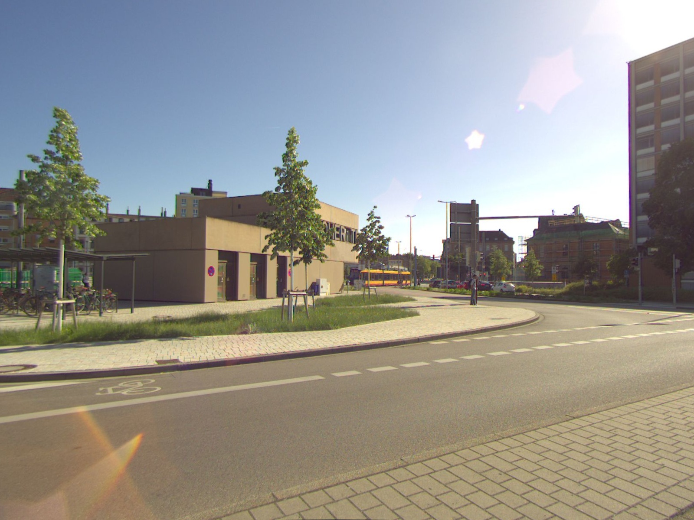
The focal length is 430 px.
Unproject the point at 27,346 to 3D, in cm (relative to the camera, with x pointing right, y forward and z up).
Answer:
(-665, 876, -174)

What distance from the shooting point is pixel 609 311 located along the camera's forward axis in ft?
59.6

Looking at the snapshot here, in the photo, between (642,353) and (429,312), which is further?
(429,312)

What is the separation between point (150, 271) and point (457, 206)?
18842mm

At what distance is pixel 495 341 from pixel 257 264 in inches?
815

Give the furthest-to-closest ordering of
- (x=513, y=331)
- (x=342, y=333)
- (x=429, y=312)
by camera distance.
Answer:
(x=429, y=312) > (x=513, y=331) > (x=342, y=333)

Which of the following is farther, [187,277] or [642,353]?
[187,277]

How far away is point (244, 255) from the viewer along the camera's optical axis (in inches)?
1037

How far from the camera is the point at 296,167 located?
13623 millimetres

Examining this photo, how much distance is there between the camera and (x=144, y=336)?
417 inches

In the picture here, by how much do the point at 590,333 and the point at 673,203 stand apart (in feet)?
144

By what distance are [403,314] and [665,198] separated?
43.2 metres

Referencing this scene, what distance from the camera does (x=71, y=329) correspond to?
10.7m

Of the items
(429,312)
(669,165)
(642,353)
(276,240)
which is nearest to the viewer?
(642,353)

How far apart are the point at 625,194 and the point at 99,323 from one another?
8470 cm

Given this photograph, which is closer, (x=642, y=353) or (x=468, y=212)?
(x=642, y=353)

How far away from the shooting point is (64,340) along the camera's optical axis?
32.5ft

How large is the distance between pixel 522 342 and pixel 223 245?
1892 cm

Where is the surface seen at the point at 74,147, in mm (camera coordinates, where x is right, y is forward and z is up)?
(-7466, 11620, 2967)

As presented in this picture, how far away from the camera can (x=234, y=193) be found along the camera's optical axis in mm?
33575

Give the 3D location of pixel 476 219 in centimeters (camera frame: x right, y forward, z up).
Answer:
(809, 2687, 246)

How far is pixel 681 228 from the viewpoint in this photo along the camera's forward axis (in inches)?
1796

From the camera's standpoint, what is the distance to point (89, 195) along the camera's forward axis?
1136 centimetres
